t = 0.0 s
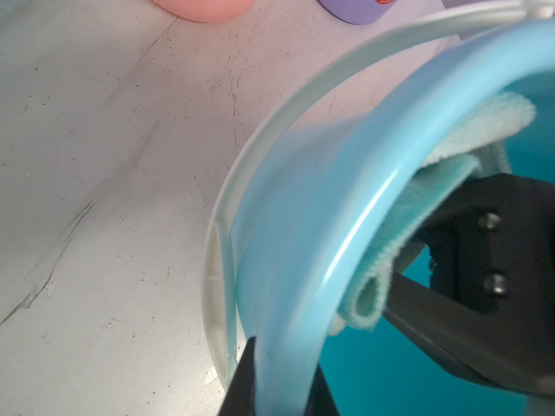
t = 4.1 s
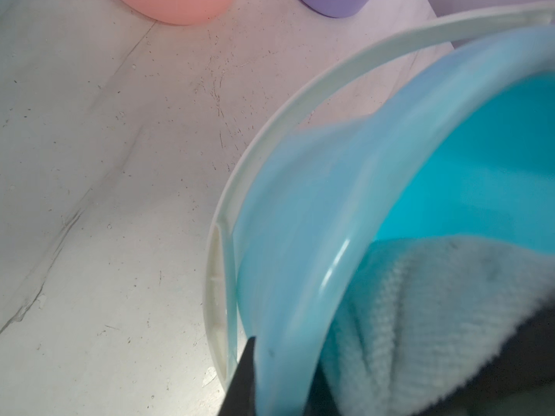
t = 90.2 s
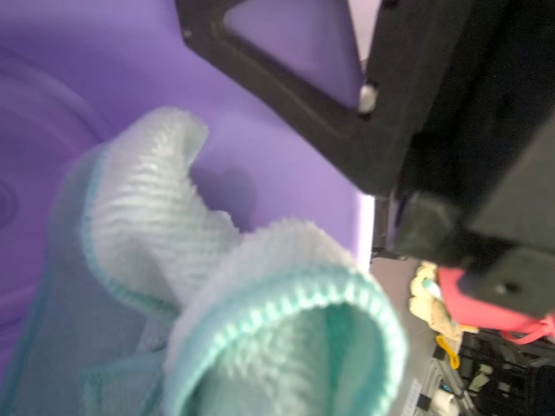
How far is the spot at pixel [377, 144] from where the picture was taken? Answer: Roughly 7.4 centimetres
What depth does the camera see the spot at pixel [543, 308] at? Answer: Roughly 6.0 centimetres
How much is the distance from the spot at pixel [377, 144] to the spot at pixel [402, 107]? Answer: Roughly 1.1 centimetres
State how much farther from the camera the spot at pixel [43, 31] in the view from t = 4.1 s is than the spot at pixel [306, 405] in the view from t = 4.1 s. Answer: Roughly 20.3 centimetres
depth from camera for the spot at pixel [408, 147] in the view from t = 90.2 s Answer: Roughly 7.0 centimetres
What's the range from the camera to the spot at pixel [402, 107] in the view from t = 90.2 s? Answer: Roughly 6.5 centimetres
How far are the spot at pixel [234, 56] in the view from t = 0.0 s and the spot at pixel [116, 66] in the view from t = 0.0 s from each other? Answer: Roughly 13.2 centimetres
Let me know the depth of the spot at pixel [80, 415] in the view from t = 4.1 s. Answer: Roughly 23.1 centimetres
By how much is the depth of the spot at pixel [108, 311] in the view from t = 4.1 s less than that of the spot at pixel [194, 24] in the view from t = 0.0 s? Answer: 6.5 centimetres
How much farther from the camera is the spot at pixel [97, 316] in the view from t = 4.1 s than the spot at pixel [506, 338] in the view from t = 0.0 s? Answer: 16.4 centimetres
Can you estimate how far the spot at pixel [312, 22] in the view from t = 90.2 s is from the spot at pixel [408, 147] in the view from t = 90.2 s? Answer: Roughly 4.5 centimetres
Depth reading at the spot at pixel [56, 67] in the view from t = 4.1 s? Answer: Roughly 26.7 centimetres
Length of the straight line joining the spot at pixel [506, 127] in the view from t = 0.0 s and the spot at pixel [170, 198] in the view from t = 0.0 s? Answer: Roughly 27.2 centimetres
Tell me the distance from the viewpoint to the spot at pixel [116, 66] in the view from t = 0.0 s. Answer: Roughly 27.9 centimetres
